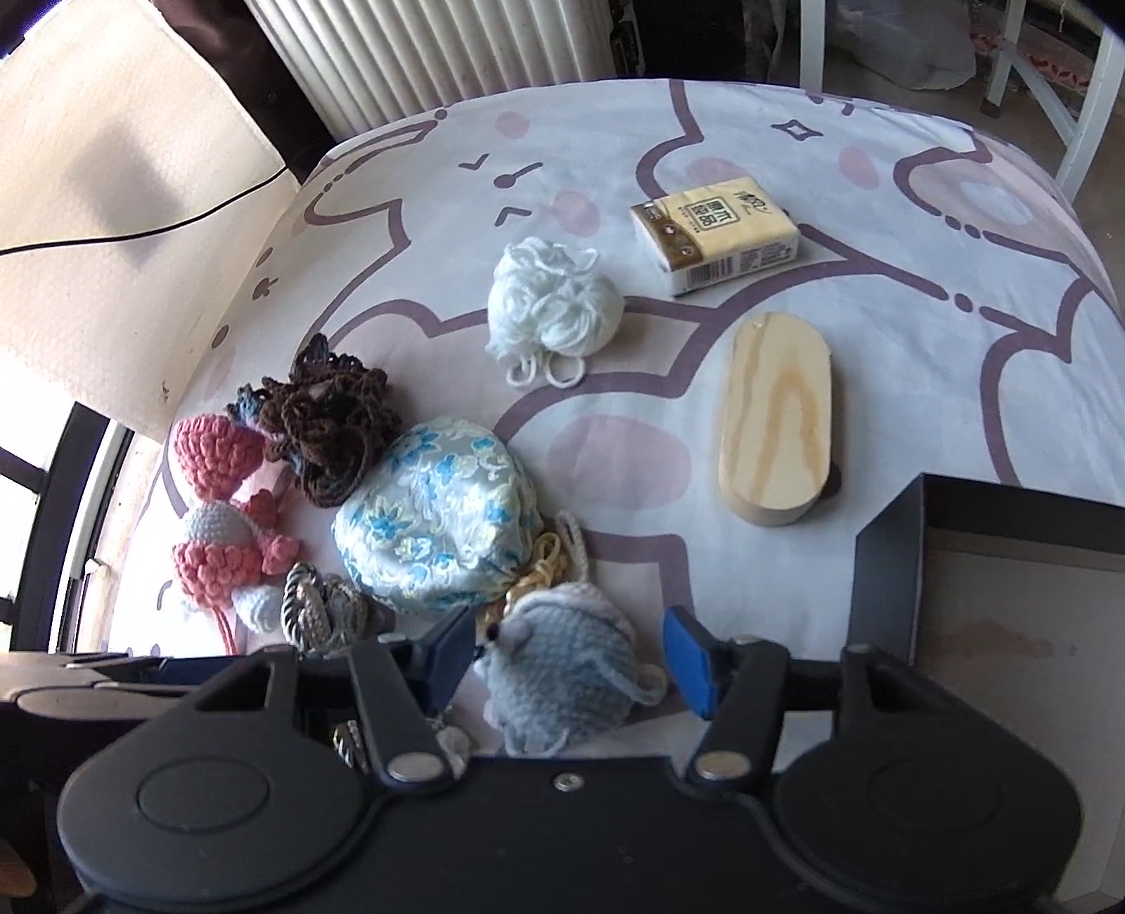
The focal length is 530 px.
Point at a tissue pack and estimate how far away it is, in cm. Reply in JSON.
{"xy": [716, 233], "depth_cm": 23.3}
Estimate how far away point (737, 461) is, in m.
0.194
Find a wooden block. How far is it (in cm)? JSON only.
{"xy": [781, 415], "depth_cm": 19.6}
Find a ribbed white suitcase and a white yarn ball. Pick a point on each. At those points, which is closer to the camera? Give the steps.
Ribbed white suitcase: pixel (436, 50), depth ≈ 36.3 cm
White yarn ball: pixel (555, 309), depth ≈ 22.2 cm
Depths: 22.2 < 36.3
Answer: white yarn ball
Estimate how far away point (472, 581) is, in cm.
19.1
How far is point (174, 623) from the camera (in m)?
0.263
